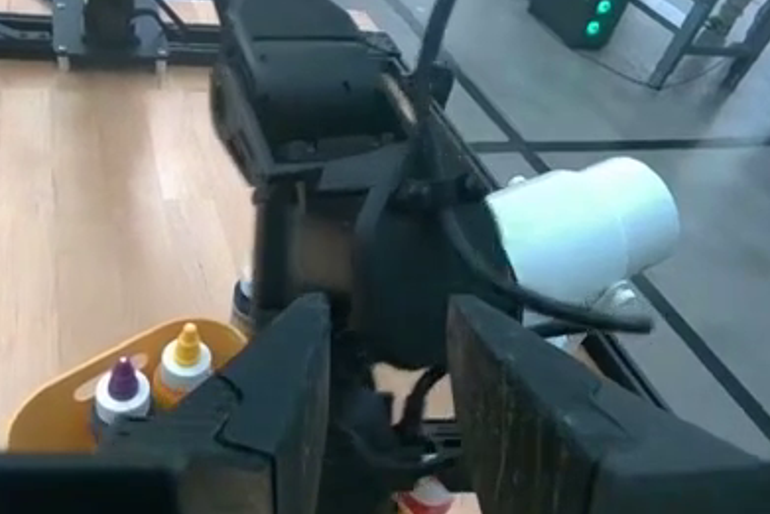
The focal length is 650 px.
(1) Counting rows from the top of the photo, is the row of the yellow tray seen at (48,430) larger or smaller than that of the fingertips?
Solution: The row number is larger for the yellow tray seen at (48,430).
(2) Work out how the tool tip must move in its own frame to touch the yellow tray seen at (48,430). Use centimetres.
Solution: It's 17 cm to the left, 18 cm down and 20 cm forward in the gripper's frame.
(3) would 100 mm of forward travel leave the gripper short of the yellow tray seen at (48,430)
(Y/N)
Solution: Y
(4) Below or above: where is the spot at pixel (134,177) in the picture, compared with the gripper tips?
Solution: In the picture, the spot at pixel (134,177) is above the gripper tips.
